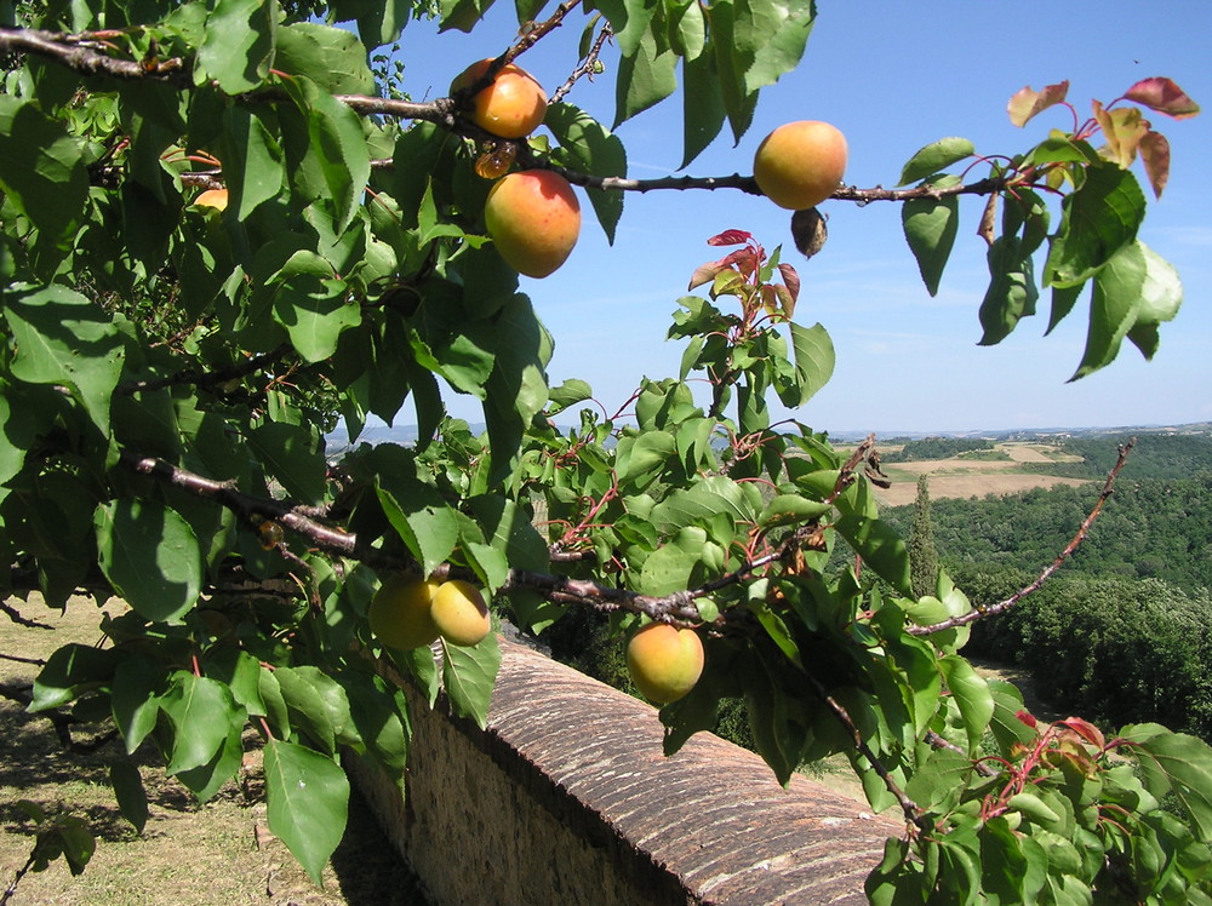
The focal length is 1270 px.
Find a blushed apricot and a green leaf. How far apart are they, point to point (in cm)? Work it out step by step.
Blushed apricot: pixel (533, 221), depth ≈ 56.2 cm
Green leaf: pixel (515, 379), depth ≈ 61.3 cm
Offset in the image plane ≈ 6.8 cm
Depth offset = 61.3 − 56.2 = 5.1 cm
Total distance = √(offset in the image plane² + depth offset²) = √(6.8² + 5.1²) = 8.5 cm
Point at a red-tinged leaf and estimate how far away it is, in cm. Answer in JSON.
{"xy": [1162, 97], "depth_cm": 52.6}
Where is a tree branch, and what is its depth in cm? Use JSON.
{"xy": [1044, 573], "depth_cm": 76.2}
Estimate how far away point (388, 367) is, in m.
0.645
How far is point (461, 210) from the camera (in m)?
0.627
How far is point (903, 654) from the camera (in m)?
0.700
